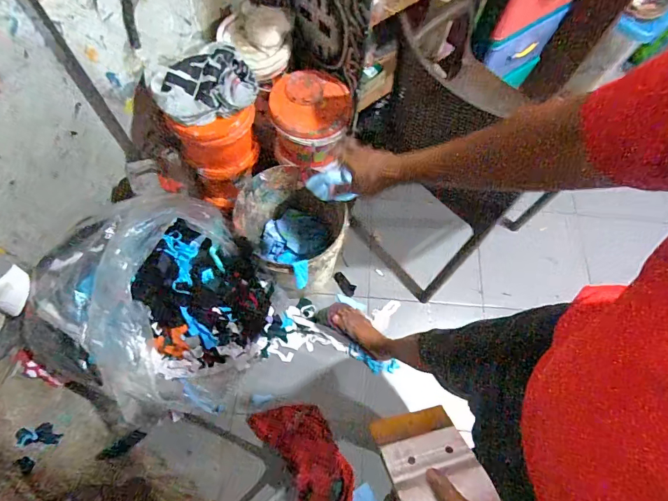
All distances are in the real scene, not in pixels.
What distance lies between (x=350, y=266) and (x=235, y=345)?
0.504 meters

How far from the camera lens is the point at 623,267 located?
1.358 meters

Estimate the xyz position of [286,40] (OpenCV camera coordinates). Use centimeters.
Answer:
(-12.2, -53.6, 101.1)

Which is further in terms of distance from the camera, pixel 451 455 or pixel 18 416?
pixel 18 416

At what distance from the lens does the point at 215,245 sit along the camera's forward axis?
0.998m

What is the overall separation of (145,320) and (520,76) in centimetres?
149.4

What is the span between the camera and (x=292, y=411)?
1207mm

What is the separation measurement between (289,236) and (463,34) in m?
0.821

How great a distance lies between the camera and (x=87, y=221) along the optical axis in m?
1.174

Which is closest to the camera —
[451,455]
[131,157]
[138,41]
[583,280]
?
[451,455]

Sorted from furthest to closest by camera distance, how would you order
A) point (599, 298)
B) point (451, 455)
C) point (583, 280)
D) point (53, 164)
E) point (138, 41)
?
point (583, 280) → point (53, 164) → point (138, 41) → point (599, 298) → point (451, 455)

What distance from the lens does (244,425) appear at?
46.24 inches

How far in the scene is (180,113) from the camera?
961mm

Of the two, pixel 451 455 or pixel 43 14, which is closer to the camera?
pixel 451 455

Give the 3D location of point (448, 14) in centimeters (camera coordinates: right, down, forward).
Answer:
(31.9, -65.6, 110.0)

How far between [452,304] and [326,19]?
96.2 cm

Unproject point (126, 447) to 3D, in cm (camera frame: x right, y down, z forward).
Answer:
(-62.8, 59.8, 119.9)

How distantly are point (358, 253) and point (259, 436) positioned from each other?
66.4 centimetres

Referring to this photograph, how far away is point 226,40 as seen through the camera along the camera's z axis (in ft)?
3.330

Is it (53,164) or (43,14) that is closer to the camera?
(43,14)

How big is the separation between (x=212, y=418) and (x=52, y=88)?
97.2 cm

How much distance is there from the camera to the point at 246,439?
3.853 ft

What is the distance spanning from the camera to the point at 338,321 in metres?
1.219
